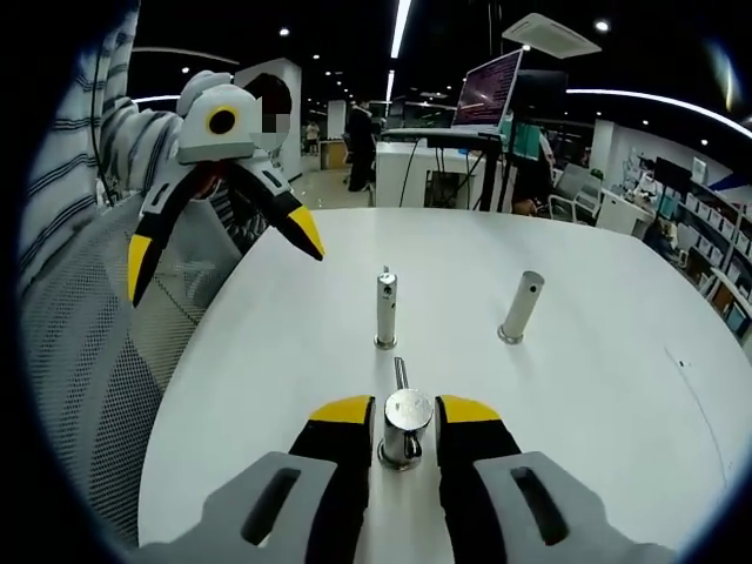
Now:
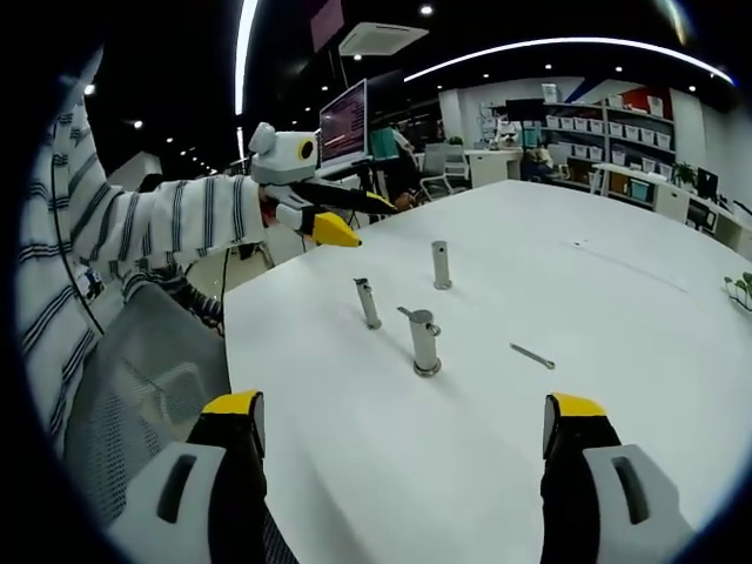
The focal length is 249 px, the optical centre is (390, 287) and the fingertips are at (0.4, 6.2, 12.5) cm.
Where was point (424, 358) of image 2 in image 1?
[398, 454]
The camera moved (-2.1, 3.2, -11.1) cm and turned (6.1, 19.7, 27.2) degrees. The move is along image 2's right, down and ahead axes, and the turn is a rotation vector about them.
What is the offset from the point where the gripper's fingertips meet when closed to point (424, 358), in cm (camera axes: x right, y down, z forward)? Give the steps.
In image 1: (398, 454)
Lens distortion: too large to triangulate
Depth by eye ≈ 21.4 cm
Right of the camera ≈ 3.0 cm
Down from the camera ≈ 6.4 cm
From the fingertips = (right, down, depth) - fingertips = (3.0, 6.4, 21.4) - (0.4, 6.2, 12.5) = (2.6, 0.2, 8.9) cm
Between the fingers? no
